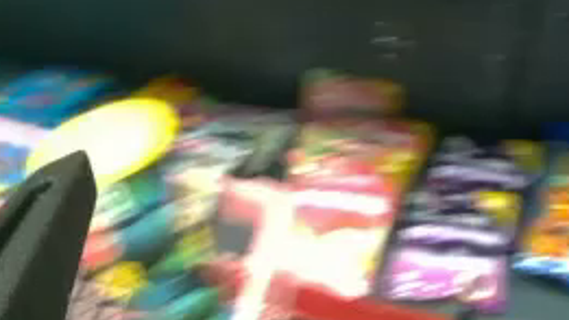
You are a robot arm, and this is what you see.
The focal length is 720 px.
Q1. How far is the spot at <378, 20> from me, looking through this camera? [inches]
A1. The camera is 32.0 inches from the spot at <378, 20>.

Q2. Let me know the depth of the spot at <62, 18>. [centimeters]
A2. It's 95.4 centimeters away.

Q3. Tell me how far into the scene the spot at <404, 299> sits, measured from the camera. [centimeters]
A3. Around 65.2 centimeters.

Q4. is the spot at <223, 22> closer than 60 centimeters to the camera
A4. No.

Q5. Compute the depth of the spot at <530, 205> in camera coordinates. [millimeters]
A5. That's 721 millimeters.

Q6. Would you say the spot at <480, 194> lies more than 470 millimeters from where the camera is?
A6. Yes.

